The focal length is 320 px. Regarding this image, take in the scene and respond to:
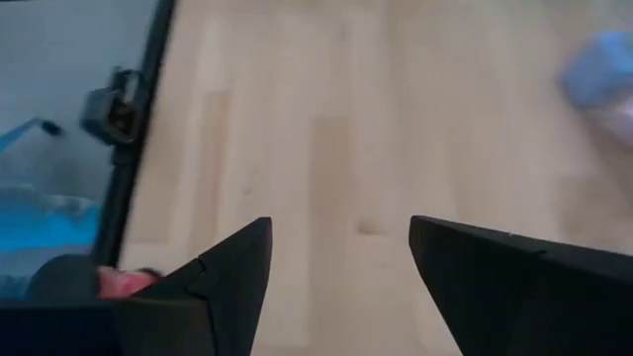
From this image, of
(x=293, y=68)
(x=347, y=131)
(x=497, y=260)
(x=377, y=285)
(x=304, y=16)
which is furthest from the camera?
(x=304, y=16)

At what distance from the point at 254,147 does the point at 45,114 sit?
154.3 cm

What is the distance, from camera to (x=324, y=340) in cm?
27.6

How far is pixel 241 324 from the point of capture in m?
0.075

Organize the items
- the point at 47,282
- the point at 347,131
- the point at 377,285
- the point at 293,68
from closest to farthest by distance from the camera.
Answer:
the point at 47,282 < the point at 377,285 < the point at 347,131 < the point at 293,68

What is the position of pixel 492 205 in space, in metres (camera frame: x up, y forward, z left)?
(-0.029, 0.308, -0.171)

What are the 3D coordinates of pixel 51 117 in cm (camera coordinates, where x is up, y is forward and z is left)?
(25.4, 138.4, 114.6)

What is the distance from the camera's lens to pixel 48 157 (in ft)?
4.299

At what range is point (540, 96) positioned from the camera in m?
0.348

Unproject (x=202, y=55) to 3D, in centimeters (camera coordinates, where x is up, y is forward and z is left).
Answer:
(15.1, 40.4, 14.3)

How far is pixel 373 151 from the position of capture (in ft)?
1.109

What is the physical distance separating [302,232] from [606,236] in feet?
0.917

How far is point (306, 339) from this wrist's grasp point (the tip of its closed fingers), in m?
0.210

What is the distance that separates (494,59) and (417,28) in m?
0.097

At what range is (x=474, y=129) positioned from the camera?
1.114 ft

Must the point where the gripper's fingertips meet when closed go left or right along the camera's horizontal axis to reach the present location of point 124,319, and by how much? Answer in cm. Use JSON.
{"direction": "left", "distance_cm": 3.3}

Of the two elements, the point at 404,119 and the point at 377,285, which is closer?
the point at 377,285

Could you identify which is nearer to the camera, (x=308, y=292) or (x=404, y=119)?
(x=308, y=292)

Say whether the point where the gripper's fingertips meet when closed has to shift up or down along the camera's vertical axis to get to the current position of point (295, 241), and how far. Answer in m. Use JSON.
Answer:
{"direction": "down", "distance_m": 0.045}

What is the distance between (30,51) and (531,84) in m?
2.056

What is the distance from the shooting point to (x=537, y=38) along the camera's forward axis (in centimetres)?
37.7

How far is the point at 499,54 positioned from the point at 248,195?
330 millimetres

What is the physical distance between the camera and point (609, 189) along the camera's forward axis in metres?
0.306

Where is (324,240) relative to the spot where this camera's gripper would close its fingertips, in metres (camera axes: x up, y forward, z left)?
(-0.044, 0.199, 0.001)

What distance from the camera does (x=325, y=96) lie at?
36.8 centimetres

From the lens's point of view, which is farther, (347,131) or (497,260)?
(347,131)

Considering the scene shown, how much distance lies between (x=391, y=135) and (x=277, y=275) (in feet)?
0.604
